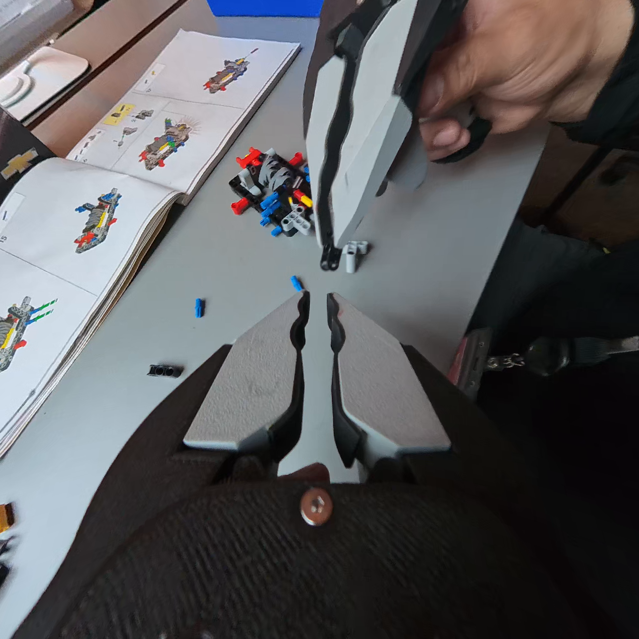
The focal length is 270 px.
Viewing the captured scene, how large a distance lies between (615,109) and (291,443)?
27.5 cm

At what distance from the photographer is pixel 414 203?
9.13 inches

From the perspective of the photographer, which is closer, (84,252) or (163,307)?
(163,307)

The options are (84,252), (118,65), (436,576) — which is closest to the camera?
(436,576)

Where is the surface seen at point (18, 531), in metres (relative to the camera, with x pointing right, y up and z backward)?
(-0.199, -0.140, -0.177)

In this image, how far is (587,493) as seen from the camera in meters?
0.14

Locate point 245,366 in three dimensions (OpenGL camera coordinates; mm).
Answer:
(-24, -15, -86)

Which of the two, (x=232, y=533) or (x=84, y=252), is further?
(x=84, y=252)

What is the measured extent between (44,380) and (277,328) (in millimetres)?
234

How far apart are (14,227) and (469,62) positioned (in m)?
0.42

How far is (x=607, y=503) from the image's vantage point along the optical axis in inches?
5.23

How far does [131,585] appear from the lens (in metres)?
0.04

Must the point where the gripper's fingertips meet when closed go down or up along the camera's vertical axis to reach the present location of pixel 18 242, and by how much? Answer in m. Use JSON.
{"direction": "up", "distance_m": 0.064}

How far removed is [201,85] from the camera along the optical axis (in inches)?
13.27

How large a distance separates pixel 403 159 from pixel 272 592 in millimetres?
168

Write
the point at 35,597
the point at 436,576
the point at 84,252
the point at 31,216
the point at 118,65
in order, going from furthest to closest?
the point at 118,65, the point at 31,216, the point at 84,252, the point at 35,597, the point at 436,576

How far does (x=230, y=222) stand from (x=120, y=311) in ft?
0.41

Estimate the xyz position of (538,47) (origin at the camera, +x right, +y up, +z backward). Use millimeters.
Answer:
(106, 132, -130)

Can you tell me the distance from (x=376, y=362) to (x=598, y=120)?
0.24 metres

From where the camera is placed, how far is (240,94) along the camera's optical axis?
31.7 centimetres

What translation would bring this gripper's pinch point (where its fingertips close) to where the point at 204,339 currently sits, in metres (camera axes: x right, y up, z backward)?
(-0.090, -0.031, -0.059)

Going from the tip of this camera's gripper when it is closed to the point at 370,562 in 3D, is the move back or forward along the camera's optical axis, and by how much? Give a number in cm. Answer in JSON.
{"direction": "back", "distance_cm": 10.9}

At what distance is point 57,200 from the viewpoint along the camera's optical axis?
0.28 m

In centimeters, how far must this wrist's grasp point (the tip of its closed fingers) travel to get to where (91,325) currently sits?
20.8

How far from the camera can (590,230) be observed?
2.986 feet

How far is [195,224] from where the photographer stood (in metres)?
0.26

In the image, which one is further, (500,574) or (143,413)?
(143,413)
